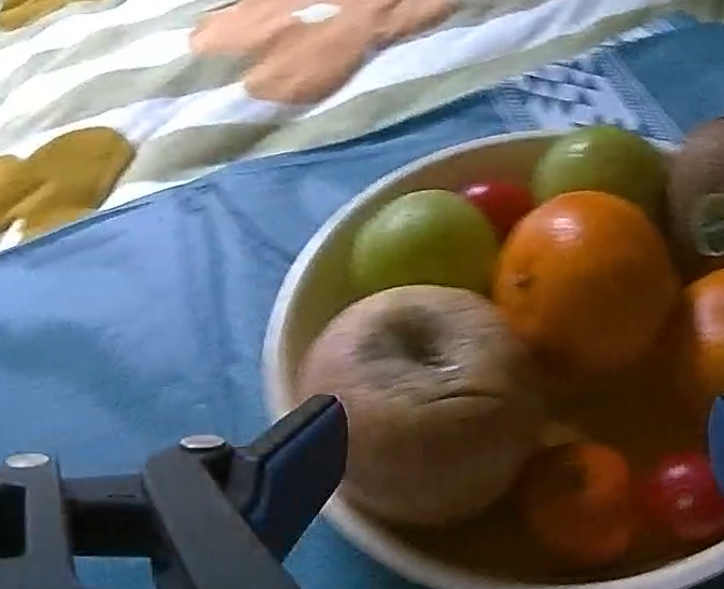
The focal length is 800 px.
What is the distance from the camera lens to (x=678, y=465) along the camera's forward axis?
0.211m

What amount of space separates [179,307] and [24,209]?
470 mm

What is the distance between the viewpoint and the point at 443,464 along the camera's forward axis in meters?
0.209

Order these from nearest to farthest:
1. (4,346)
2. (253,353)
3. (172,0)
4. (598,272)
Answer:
(598,272) → (253,353) → (4,346) → (172,0)

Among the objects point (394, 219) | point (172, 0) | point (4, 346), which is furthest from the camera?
point (172, 0)

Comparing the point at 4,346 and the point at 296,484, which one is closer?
the point at 296,484

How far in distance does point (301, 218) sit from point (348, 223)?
6.2 cm

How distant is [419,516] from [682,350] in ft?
0.311

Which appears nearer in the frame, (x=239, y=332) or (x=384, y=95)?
(x=239, y=332)

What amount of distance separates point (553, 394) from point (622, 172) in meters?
0.089

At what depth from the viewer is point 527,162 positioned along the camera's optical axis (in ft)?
1.066

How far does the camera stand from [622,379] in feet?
0.784

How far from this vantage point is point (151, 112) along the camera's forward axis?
786mm

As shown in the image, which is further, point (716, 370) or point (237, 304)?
point (237, 304)

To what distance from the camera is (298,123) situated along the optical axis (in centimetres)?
75.0

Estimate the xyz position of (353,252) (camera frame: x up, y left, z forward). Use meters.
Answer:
(0.015, 0.003, 0.285)

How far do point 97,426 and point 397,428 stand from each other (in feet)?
0.519

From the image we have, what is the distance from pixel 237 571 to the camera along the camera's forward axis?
0.261 ft

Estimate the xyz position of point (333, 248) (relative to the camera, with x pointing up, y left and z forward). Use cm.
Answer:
(1.7, 1.1, 30.5)

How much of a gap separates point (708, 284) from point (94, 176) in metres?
0.629

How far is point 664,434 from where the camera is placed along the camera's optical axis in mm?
237

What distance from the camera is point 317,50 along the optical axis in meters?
0.807

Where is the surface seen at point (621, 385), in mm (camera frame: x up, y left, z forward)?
(-29, -79, 239)
